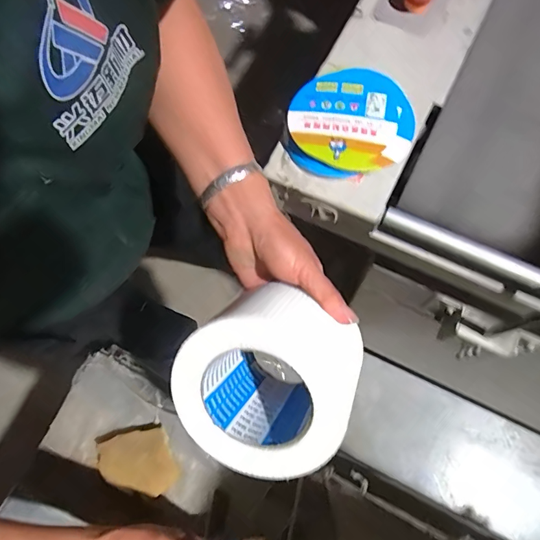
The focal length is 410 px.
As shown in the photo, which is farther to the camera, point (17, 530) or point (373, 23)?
point (373, 23)

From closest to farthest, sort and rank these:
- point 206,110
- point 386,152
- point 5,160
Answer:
1. point 5,160
2. point 206,110
3. point 386,152

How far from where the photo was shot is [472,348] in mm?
497

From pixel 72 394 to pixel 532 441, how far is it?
1.05 metres

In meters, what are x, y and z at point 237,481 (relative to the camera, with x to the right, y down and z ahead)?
(-0.037, 0.242, 0.453)

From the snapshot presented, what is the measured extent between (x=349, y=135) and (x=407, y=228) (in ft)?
0.36

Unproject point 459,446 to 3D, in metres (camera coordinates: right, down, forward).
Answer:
(0.483, 0.450, 0.999)

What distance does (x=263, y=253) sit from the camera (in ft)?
1.07

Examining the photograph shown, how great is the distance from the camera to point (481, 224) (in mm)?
442

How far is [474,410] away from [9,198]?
1.10m

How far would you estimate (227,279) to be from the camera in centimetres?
114.1

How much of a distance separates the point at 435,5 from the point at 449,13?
0.065ft

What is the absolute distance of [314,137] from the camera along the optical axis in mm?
415

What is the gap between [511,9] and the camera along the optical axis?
0.50m

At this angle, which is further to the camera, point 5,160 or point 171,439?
point 171,439

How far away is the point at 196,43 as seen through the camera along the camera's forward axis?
1.099 ft

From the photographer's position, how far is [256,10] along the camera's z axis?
147.3 cm

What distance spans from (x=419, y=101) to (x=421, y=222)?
14.6 centimetres

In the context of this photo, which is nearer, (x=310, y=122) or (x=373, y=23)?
(x=310, y=122)

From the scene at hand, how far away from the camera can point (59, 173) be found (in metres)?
0.23

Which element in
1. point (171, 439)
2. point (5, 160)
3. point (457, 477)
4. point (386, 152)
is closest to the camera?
point (5, 160)

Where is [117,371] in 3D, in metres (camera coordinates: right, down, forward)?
(-0.186, 0.125, 0.495)

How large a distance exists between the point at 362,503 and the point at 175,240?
0.52m
